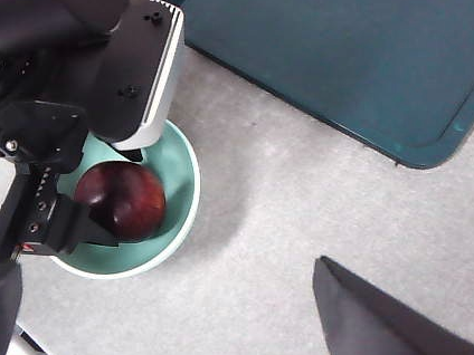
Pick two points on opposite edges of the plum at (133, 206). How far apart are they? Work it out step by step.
Actual size ≈ 6.1 cm
Opposite edges: (94, 167), (157, 230)
Size in the image = sqrt((157 - 94)^2 + (230 - 167)^2) = 89 px
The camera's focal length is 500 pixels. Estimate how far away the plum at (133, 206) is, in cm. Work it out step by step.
Distance from the camera = focal length * actual size / size in the image = 500 * 6.1 / 89 = 34.3 cm
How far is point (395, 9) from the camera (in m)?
0.39
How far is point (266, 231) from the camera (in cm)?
35.5
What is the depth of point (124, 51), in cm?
21.3
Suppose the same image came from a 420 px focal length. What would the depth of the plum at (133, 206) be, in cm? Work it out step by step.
Distance from the camera = focal length * actual size / size in the image = 420 * 6.1 / 89 = 28.8 cm
